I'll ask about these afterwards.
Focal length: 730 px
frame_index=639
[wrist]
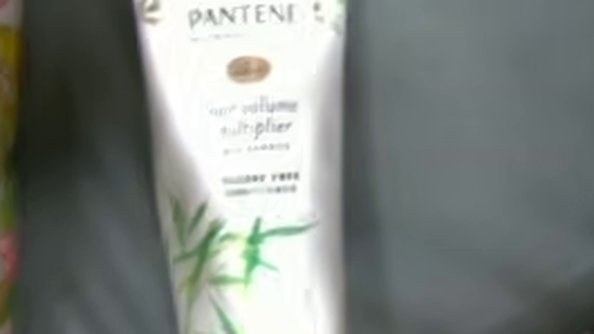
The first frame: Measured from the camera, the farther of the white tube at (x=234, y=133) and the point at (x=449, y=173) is the point at (x=449, y=173).
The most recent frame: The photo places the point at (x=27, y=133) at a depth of 252 mm.
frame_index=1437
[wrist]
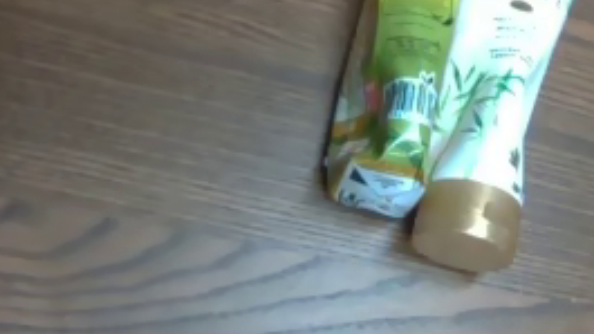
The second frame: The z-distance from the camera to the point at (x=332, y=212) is 354 mm.
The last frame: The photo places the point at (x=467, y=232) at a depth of 309 mm.
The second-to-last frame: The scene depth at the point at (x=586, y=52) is 250 mm.
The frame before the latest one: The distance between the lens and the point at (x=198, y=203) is 215 mm.
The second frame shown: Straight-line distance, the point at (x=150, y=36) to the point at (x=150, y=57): 11 mm.
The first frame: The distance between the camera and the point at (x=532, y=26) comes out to 249 mm.
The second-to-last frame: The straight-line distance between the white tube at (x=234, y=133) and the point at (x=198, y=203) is 22 mm.
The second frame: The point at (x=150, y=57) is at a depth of 368 mm.
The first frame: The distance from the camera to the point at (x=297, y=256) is 217 mm.
